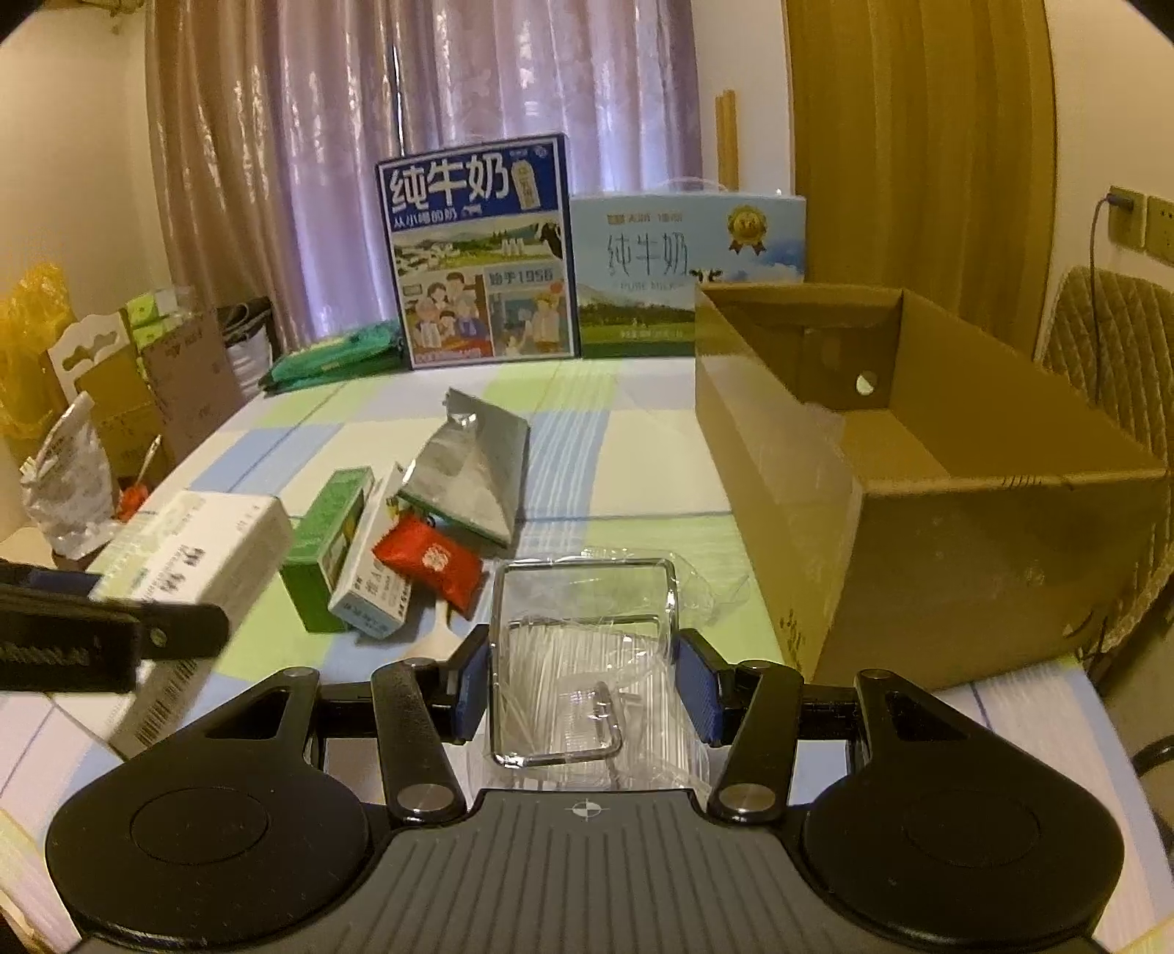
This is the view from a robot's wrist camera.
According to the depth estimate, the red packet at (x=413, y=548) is 317 millimetres from the camera.
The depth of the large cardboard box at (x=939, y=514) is 173 millimetres.
